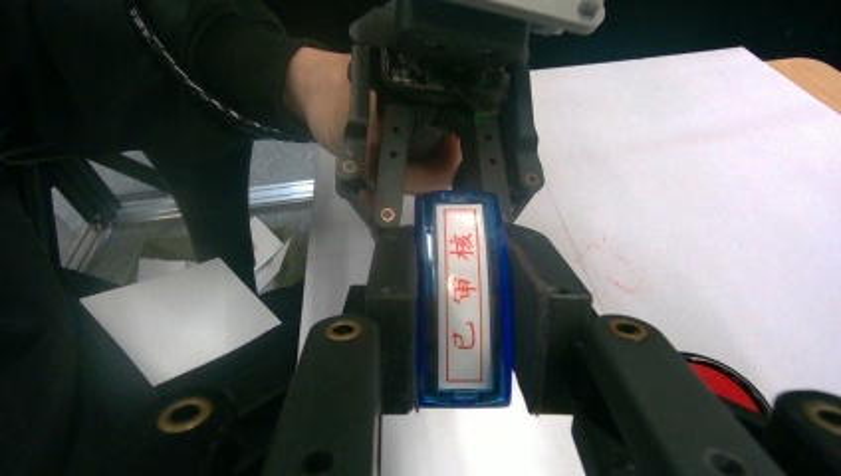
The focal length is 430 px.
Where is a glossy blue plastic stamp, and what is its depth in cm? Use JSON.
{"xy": [463, 250], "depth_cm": 8.9}
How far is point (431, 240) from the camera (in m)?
0.090
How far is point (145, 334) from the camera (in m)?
0.304
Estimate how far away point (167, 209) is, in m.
1.439
